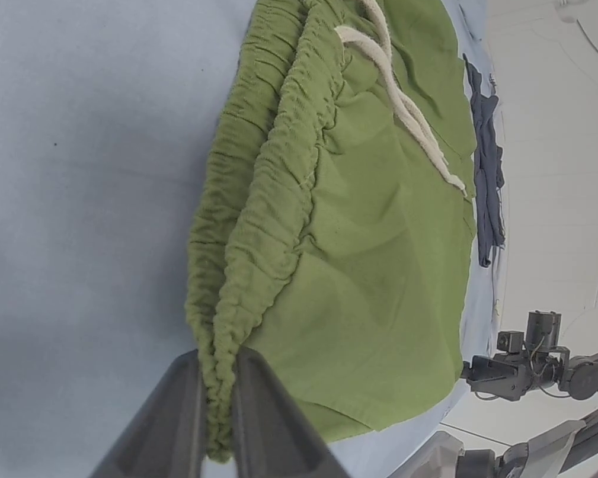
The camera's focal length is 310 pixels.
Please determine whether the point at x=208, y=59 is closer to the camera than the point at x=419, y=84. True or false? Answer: True.
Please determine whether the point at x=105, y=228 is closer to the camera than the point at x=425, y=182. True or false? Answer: True.
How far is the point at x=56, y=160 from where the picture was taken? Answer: About 6.1 centimetres.
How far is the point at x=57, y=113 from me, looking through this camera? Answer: About 5.9 centimetres.
